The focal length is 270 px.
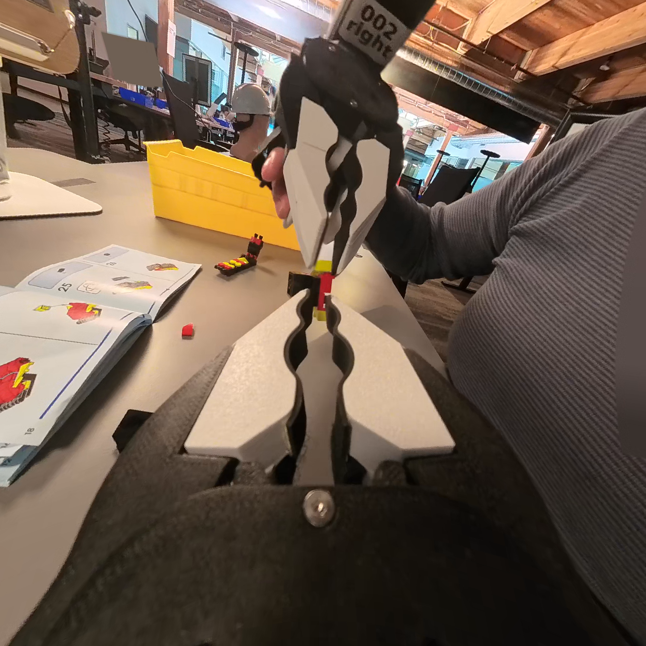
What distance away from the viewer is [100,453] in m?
0.142

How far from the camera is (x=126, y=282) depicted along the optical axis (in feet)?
0.849

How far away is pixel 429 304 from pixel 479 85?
15.603ft

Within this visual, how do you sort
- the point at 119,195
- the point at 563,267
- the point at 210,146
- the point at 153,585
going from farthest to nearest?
1. the point at 210,146
2. the point at 119,195
3. the point at 563,267
4. the point at 153,585

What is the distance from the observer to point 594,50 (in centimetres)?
349.7

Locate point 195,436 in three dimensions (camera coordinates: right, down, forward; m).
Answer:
(-0.031, 0.028, 0.066)

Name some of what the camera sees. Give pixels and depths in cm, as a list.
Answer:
- grey table (227, 314): 28.1 cm
- yellow bin (209, 188): 42.7 cm
- open instruction booklet (87, 314): 19.0 cm
- small yellow brick (321, 266): 15.3 cm

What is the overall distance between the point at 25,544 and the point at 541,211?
42.2cm

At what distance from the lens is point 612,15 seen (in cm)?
337.5

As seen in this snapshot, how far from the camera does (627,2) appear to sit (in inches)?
123.27

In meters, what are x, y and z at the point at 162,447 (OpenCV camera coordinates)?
(-0.038, 0.029, 0.064)

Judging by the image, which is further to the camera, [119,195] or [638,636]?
[119,195]

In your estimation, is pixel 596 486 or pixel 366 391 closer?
pixel 366 391

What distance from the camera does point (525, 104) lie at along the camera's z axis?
4.683 metres

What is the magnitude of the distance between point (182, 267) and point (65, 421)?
21.6 cm

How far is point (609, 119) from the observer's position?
24.9cm

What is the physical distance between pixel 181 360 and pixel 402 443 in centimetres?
19.5

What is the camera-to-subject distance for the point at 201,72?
228.8 centimetres
